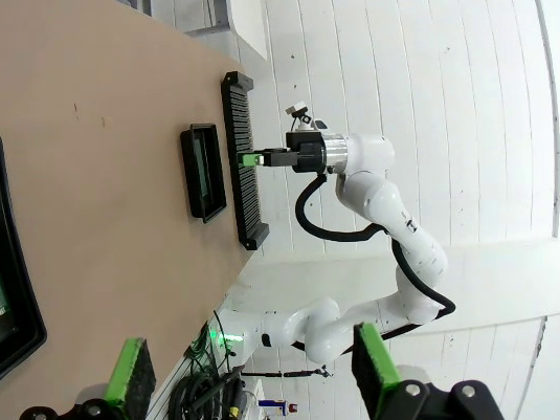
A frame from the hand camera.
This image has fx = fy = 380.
Between the spot at (528, 392) and the spot at (72, 331), the one more in the foreground is the spot at (72, 331).
From the viewpoint, the spot at (449, 29) is farther than the spot at (256, 216) by approximately sixty-five centimetres.
The estimated distance from the spot at (291, 313) to the spot at (256, 216) is thirty-three centimetres.
The camera sees the spot at (555, 101) at a depth of one hundred seventy-four centimetres.
Between the spot at (552, 136) and the spot at (291, 313), the one that comes first in depth is the spot at (291, 313).
